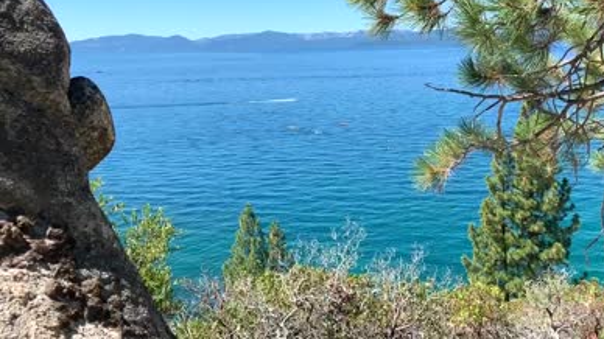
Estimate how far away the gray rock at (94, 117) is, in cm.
203.7
